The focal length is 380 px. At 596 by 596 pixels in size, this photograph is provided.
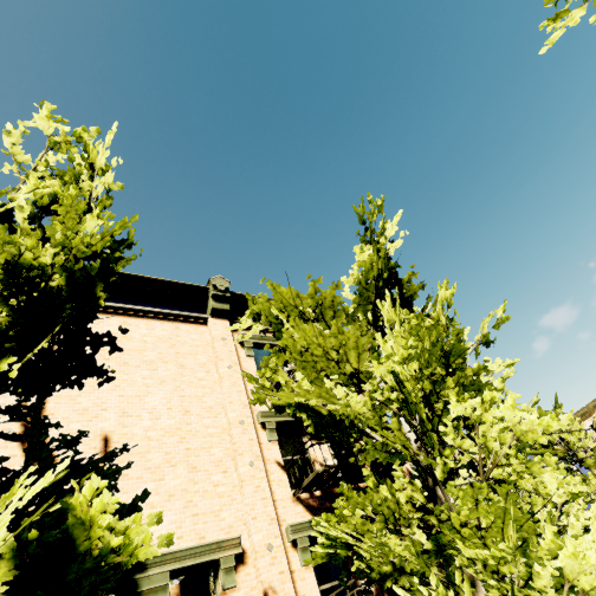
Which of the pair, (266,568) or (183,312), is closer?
(266,568)

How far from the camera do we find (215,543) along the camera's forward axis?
8123mm

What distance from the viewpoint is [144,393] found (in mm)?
10098

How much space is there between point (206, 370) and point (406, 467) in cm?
702

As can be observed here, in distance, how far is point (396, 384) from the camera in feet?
19.3

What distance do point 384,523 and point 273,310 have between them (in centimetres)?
446

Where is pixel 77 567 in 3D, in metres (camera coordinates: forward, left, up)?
(2.97, 1.62, -1.98)

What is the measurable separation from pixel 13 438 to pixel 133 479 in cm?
365

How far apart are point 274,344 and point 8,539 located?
436 inches

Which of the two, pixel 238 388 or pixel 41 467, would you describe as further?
pixel 238 388

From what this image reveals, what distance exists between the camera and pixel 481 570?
5.10 m

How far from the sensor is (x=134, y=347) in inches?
432

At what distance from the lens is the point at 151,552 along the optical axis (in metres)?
3.23

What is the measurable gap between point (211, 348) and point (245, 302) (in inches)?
95.3

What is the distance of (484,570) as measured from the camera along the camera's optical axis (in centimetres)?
509

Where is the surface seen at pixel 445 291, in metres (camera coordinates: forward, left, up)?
(8.44, -3.37, 0.16)

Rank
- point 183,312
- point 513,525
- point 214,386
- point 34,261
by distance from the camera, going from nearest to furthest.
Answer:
point 34,261 < point 513,525 < point 214,386 < point 183,312

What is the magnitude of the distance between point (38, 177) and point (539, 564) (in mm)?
8701

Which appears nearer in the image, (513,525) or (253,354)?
(513,525)

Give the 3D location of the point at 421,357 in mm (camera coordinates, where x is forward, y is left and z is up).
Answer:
(6293, -2092, -994)

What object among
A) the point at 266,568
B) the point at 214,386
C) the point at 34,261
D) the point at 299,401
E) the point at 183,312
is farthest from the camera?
the point at 183,312

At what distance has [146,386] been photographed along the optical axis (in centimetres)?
1026

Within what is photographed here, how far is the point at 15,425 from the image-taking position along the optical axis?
8.01m
